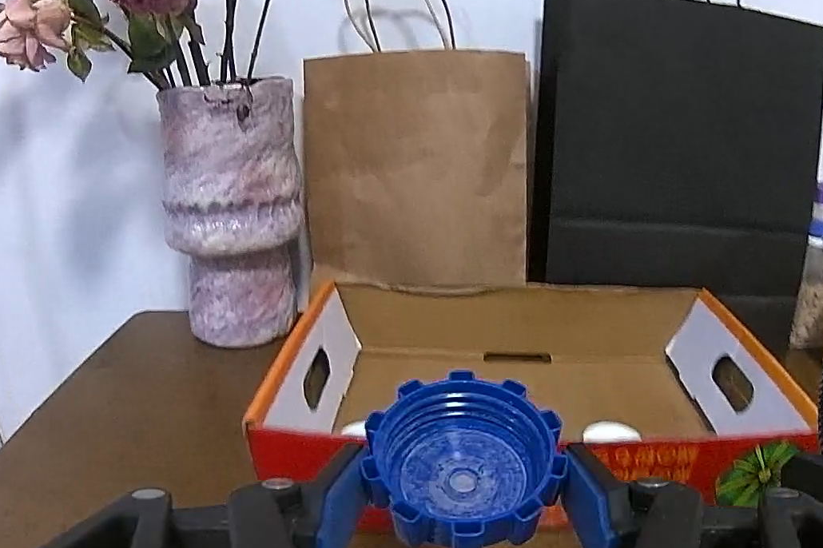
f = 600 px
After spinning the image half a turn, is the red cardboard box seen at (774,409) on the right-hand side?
No
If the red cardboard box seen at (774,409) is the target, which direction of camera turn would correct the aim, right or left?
Right
